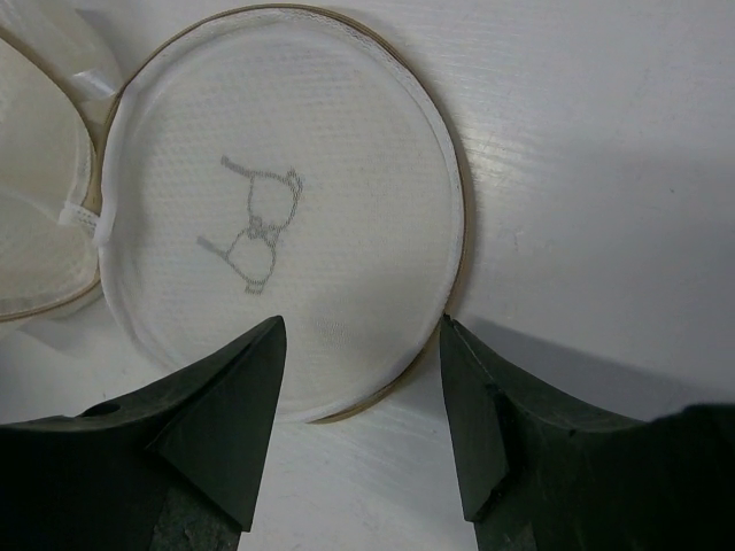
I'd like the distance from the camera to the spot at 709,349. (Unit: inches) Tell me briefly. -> Its depth is about 5.1 inches.
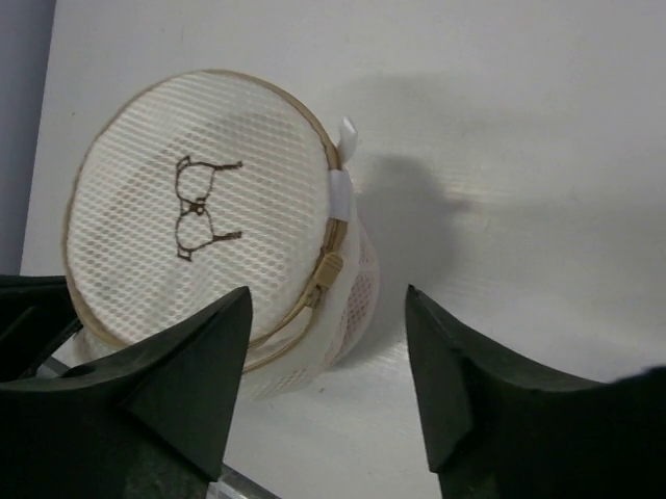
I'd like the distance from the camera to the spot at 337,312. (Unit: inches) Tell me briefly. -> Its depth is about 8.3 inches.
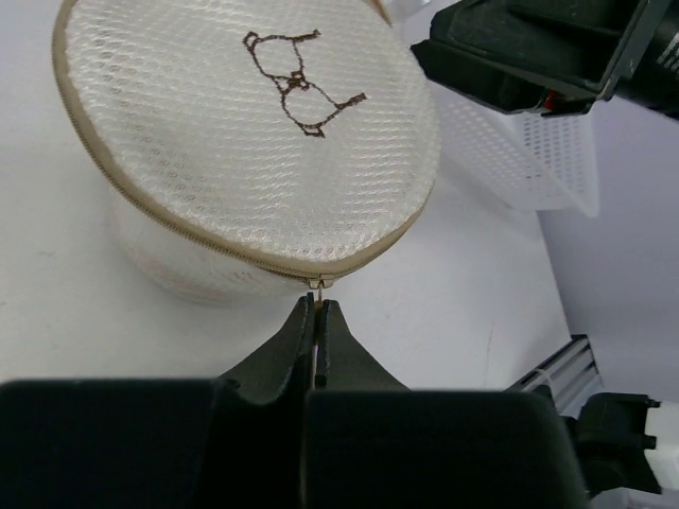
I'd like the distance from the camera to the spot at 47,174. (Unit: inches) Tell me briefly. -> Its depth is about 9.9 inches.
